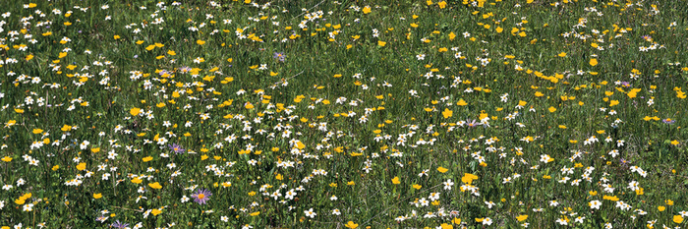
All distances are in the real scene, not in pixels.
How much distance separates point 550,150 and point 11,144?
12.9 ft

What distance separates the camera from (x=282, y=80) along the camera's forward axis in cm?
543

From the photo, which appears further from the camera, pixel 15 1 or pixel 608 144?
pixel 15 1

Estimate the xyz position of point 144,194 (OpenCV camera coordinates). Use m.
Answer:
(-1.29, 0.52, 3.95)

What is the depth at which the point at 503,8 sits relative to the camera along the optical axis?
7.08 metres

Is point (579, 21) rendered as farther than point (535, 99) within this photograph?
Yes

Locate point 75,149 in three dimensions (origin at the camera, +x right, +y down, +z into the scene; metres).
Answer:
(-1.94, 0.26, 4.40)

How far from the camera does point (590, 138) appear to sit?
14.2 ft

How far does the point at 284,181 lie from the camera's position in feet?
13.4

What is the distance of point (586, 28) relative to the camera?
6430 millimetres

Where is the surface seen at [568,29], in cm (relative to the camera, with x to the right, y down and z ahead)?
(238, -90, 647)

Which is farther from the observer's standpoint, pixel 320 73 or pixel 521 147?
pixel 320 73

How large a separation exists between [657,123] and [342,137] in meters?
2.40

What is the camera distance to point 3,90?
17.3 ft

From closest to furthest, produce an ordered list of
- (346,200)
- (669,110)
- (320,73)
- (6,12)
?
1. (346,200)
2. (669,110)
3. (320,73)
4. (6,12)

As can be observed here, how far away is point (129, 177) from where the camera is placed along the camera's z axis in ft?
13.3

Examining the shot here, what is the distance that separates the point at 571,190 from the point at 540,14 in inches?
134

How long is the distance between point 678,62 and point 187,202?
180 inches

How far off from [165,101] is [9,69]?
5.76ft

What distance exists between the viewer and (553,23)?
257 inches

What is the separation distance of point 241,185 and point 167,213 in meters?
0.50

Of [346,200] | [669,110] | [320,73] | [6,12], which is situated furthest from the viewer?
[6,12]

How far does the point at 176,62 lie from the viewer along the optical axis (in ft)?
19.0
